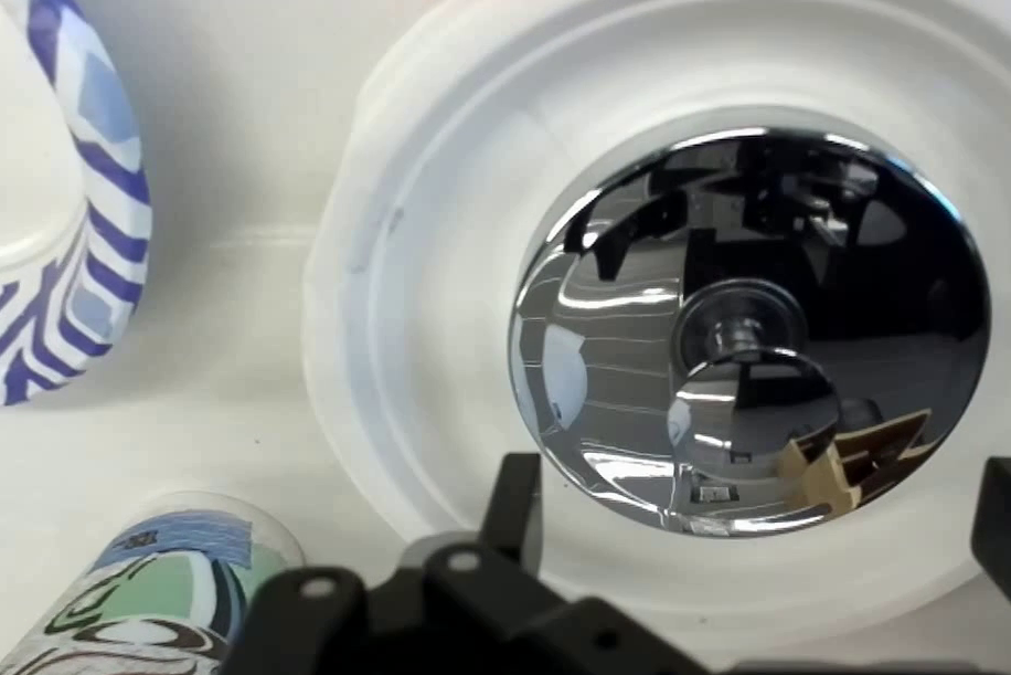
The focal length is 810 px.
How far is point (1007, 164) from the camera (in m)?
0.193
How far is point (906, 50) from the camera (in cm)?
17.6
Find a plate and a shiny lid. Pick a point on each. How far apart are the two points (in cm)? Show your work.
Plate: pixel (412, 276), depth ≈ 21.2 cm
Shiny lid: pixel (599, 410), depth ≈ 20.9 cm
Gap across the image ≈ 6.0 cm
Depth gap = 21.2 - 20.9 = 0.3 cm
Distance = √(gap across the image² + depth gap²) = √(6.0² + 0.3²) = 6.0 cm
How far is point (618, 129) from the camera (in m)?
0.194
